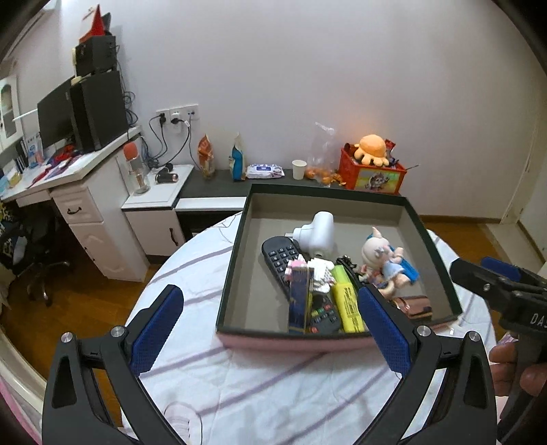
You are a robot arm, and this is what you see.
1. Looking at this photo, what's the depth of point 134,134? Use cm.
90.1
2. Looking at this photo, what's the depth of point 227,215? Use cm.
93.1
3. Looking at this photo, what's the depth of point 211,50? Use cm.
72.7
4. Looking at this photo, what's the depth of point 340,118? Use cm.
96.6
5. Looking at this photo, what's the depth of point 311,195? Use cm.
33.8
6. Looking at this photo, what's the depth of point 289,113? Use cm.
96.4
